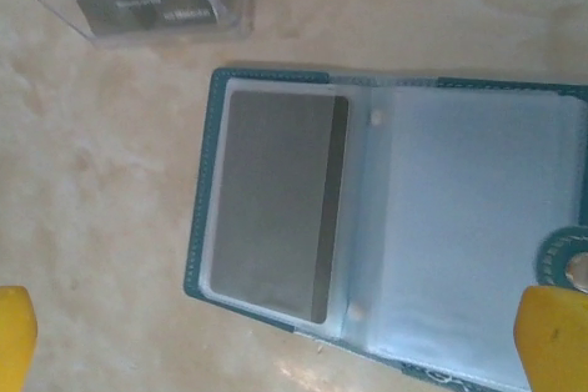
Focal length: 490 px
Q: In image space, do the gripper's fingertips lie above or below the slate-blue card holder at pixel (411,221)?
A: Below
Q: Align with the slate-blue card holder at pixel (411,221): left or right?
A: Right
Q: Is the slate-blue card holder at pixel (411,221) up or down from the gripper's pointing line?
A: Down
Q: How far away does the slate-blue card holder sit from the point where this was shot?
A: 16.7 cm
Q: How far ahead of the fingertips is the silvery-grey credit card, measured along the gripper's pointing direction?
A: 9.6 cm
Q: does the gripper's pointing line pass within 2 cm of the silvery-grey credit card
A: Nope
